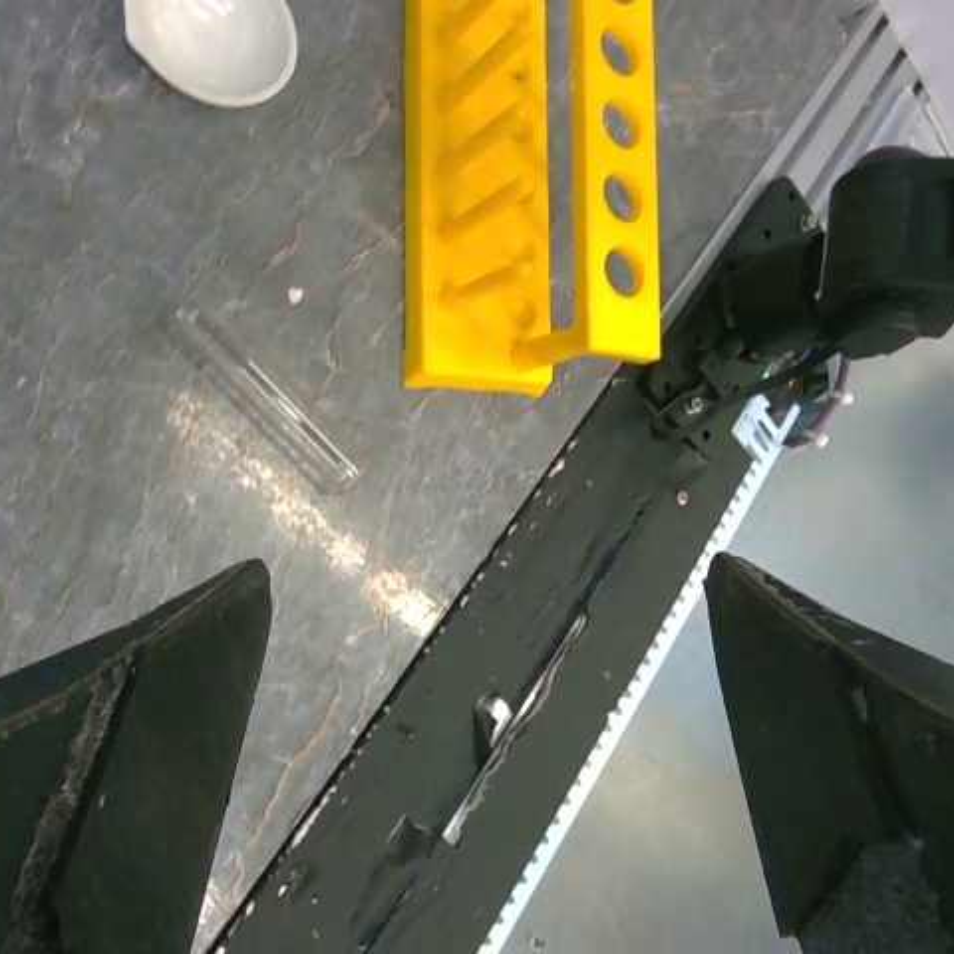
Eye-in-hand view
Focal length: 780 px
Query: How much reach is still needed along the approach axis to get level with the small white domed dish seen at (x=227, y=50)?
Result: Roughly 10.1 in
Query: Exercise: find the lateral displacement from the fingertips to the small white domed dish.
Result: 4.2 in left
